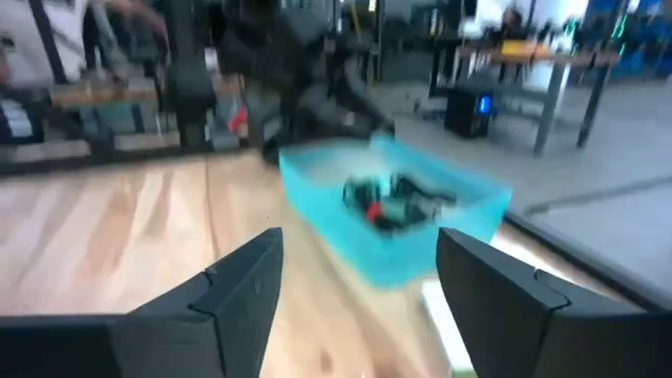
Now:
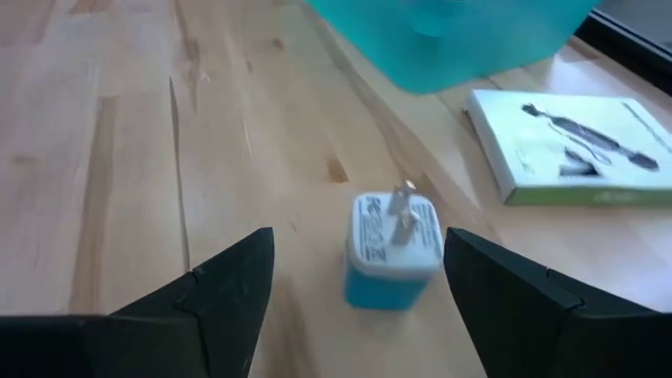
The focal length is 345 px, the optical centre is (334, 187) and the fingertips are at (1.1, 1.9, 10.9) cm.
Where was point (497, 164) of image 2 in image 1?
[442, 350]
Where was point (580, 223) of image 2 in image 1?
out of view
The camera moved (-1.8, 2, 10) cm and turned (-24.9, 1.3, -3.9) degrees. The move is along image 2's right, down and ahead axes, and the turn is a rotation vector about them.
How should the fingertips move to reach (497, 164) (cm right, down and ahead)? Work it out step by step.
Same point in image 1: (442, 350)
Lens distortion: small
With the camera's turn undone = (442, 350) rotated by (24.9, -1.3, 3.9) degrees = (418, 195)
Parallax in x = 418 - 497 = -79 px
Pixels from centre = 418 - 334 = 84 px
Depth = (focal length * move right - pixels from centre * move ahead) / parallax = (345 * (-1.8) - 84 * 10) / (-79) = (-621 - 840) / (-79) = -1461 / (-79) = 18.5 cm
Right of the camera = (x - centre x) * depth / focal length = (497 - 334) * 18.5 / 345 = 8.7 cm
Down from the camera = (y - centre y) * depth / focal length = (164 - 187) * 18.5 / 345 = -1.2 cm
Offset = (right, down, depth) - fingertips = (8.7, -1.2, 18.5) - (1.1, 1.9, 10.9) = (7.6, -3.1, 7.6) cm
Between the fingers? no
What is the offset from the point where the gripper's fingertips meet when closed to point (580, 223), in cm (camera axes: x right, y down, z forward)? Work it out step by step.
Same point in image 1: out of view, so can't triangulate
Estimated depth ≈ 17.3 cm
Right of the camera ≈ 12.5 cm
Down from the camera ≈ 1.8 cm
Offset = (right, down, depth) - fingertips = (12.5, 1.8, 17.3) - (1.1, 1.9, 10.9) = (11.4, -0.1, 6.4) cm
Between the fingers? no
